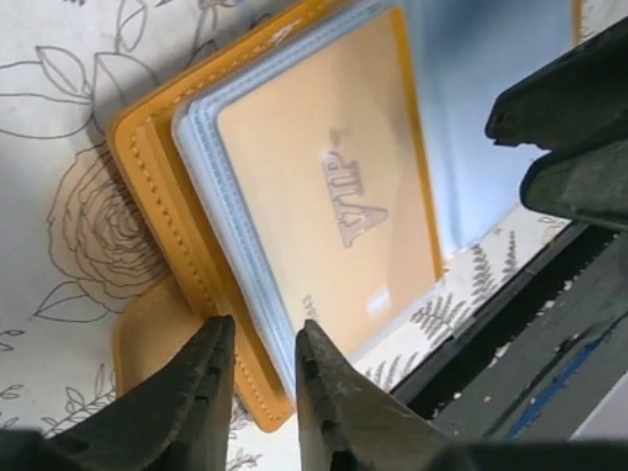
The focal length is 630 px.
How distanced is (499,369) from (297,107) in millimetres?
185

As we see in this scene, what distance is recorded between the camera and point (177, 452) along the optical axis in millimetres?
69

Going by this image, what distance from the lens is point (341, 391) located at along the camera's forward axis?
9.7 cm

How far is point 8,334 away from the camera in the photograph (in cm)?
12.1

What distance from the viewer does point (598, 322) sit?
332 mm

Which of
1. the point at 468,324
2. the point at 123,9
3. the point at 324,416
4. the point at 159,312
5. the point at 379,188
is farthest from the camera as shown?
the point at 468,324

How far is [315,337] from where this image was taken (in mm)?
127

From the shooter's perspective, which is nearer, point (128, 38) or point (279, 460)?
point (128, 38)

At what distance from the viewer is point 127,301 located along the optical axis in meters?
0.14

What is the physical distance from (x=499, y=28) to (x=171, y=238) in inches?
4.25

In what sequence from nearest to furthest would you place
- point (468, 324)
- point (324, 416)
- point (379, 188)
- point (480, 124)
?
point (324, 416)
point (379, 188)
point (480, 124)
point (468, 324)

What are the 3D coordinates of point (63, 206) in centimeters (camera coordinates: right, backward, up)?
(-4.9, -12.0, 0.6)

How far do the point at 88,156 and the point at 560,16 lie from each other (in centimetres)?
14.4

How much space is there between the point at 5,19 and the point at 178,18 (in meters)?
0.03

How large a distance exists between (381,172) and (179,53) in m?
0.06

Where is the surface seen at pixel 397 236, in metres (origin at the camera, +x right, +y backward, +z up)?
(0.023, -0.175, -0.001)

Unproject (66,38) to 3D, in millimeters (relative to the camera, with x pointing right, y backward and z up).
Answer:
(-45, -110, 35)

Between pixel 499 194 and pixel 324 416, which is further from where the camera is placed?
pixel 499 194

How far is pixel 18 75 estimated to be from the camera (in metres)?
0.11

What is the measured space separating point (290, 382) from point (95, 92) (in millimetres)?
89

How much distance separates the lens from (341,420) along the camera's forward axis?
0.278ft

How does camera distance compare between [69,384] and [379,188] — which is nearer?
[69,384]

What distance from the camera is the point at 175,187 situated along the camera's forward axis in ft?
0.41
